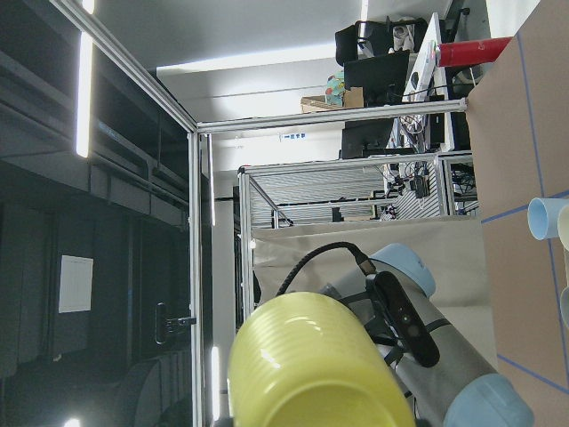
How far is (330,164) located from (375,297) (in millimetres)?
1762

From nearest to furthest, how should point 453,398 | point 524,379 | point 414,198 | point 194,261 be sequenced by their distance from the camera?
point 453,398
point 524,379
point 194,261
point 414,198

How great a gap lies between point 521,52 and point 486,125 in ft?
0.887

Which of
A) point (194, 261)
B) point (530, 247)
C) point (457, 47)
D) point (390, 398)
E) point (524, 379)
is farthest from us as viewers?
point (194, 261)

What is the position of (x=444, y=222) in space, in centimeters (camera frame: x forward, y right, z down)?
(180.6, 69.6, 4.7)

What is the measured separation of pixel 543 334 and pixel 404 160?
1.192 m

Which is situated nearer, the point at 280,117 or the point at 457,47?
the point at 457,47

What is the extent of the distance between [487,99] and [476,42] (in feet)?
0.544

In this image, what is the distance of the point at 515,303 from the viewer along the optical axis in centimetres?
106.2

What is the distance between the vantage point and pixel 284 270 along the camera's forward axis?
1.897 meters

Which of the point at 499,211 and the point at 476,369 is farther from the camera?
the point at 499,211

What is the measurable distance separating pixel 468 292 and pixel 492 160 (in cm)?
81.9

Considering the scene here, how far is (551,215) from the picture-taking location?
0.704m

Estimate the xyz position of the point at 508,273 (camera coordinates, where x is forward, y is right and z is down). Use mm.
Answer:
(1094, 595, 163)

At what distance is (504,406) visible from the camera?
1.116ft

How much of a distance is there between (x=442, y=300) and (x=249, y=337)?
5.701 feet

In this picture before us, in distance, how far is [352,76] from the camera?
6.851 feet

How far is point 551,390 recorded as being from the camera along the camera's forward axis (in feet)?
2.970

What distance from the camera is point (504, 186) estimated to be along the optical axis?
1083 millimetres

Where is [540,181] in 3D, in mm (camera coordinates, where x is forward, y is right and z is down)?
(897, 557, -68)

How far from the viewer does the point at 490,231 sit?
1203mm

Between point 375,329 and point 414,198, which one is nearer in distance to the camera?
point 375,329

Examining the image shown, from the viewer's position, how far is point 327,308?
0.243m
